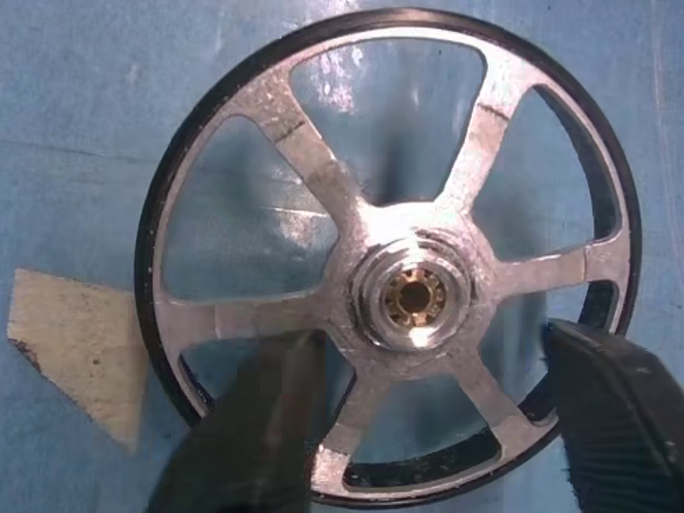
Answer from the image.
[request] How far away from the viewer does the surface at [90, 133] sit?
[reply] 10.9 centimeters.
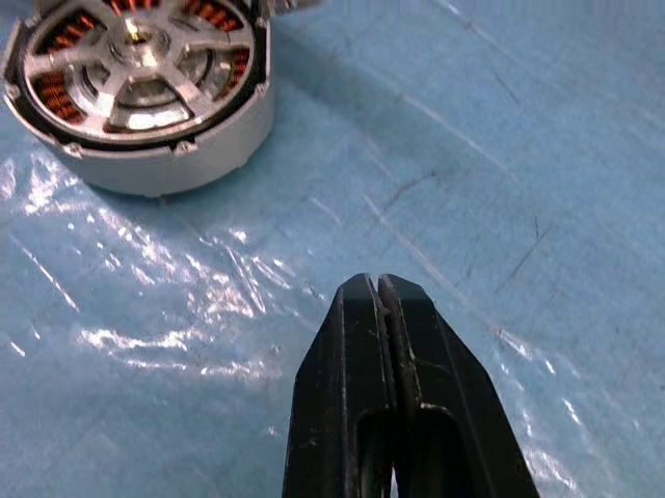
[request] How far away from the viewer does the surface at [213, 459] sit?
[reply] 12.5 centimeters.
